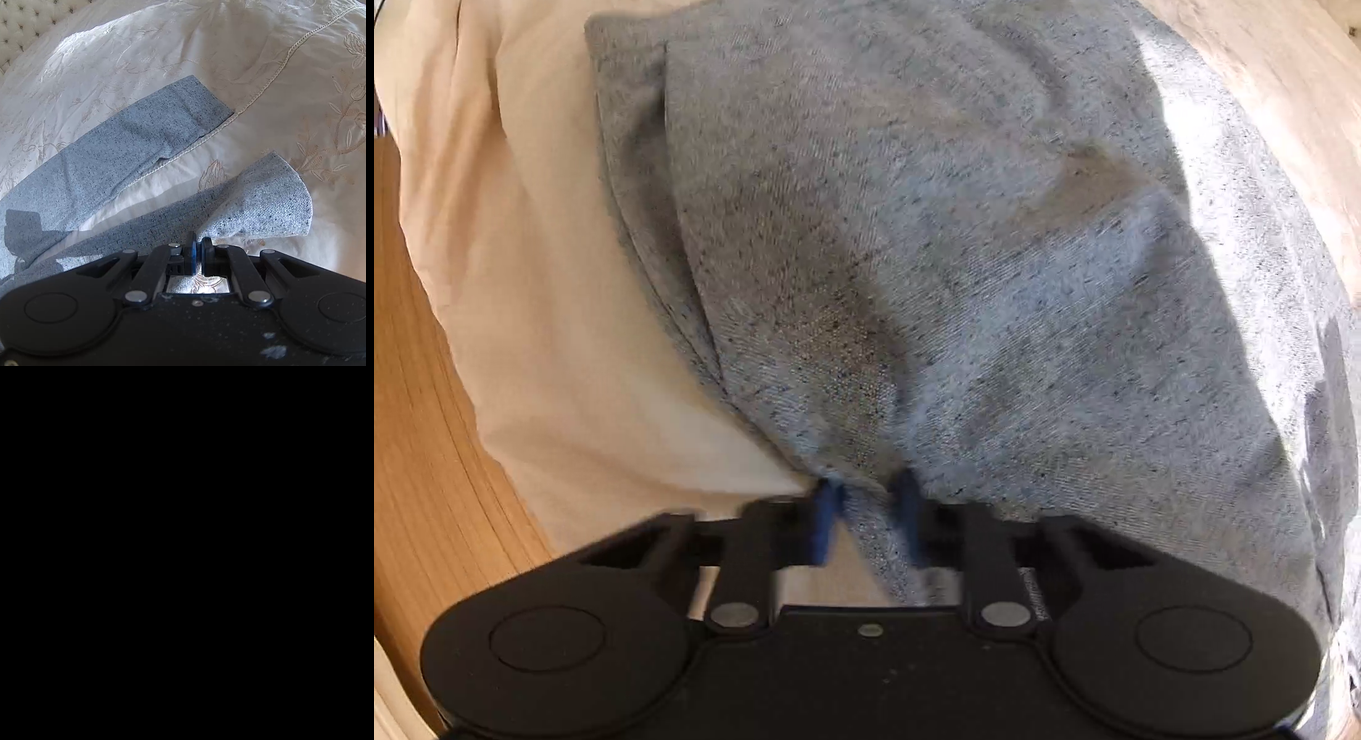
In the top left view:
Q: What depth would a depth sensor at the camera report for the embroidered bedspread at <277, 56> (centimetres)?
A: 24.1 centimeters
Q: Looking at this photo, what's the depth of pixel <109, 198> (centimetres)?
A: 30.0 centimeters
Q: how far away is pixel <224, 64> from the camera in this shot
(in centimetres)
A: 33.9 centimeters
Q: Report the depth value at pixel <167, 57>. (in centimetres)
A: 41.8 centimeters
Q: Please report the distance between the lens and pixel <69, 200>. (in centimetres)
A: 32.1 centimeters
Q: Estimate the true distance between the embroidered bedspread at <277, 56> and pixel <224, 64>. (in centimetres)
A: 11.9 centimeters
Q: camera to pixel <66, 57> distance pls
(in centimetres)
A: 70.9 centimeters
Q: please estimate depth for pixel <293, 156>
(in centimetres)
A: 21.9 centimeters
